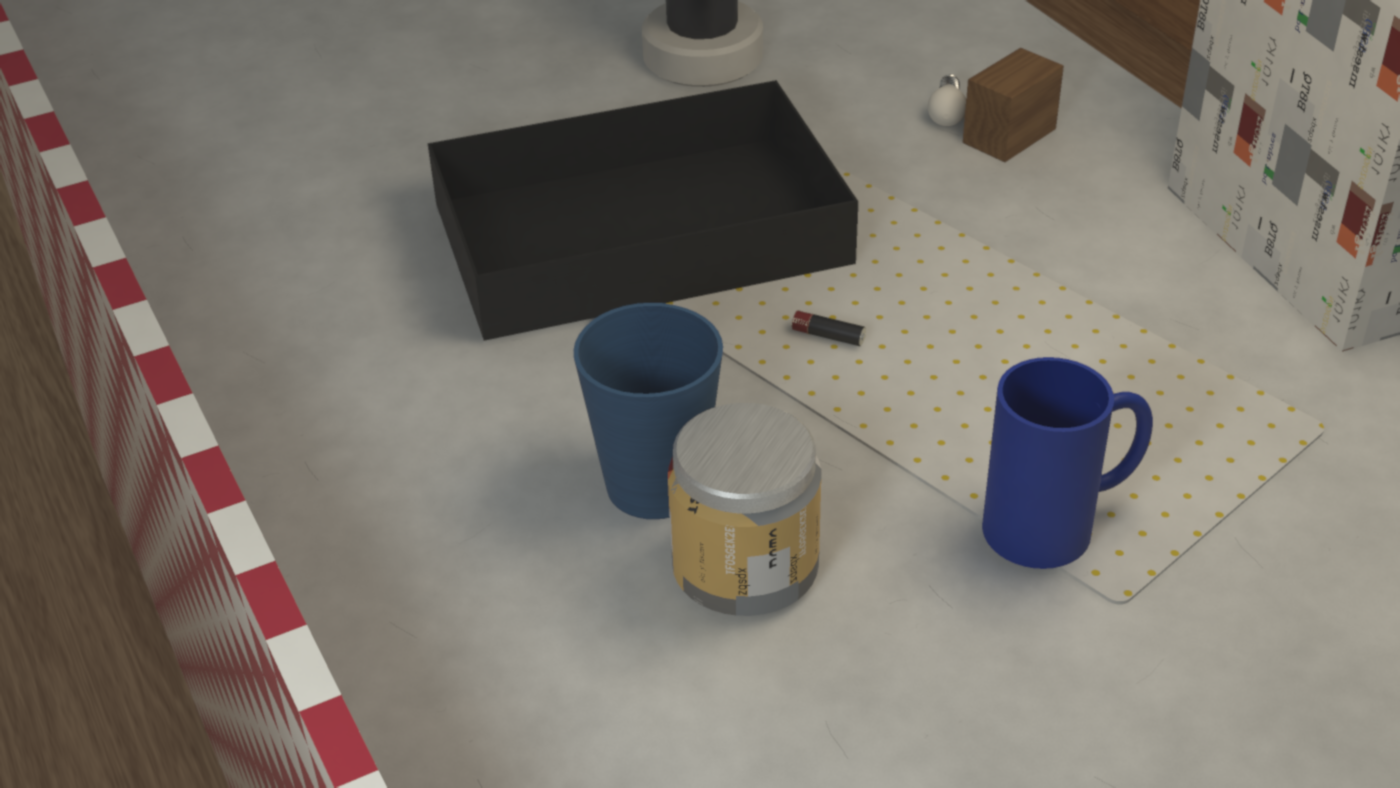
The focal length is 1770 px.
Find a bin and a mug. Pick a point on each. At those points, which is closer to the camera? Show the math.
Bin: at (639, 200), depth ≈ 136.2 cm
Mug: at (1053, 463), depth ≈ 100.4 cm
Comparison: 100.4 < 136.2
Answer: mug
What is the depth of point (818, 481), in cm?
101.0
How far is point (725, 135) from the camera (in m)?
1.408
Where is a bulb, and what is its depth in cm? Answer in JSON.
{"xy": [947, 102], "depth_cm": 142.1}
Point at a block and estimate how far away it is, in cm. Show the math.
Pixel: (1012, 104)
Edge pixels: (1004, 162), (1019, 48)
Size in the image = √((1019 − 1004)² + (162 − 48)²) = 115 px
Physical size ≈ 9.4 cm
Distance = focal length × physical size / size in the image = 1770 × 9.4 / 115 = 144.7 cm
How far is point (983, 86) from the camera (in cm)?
137.6
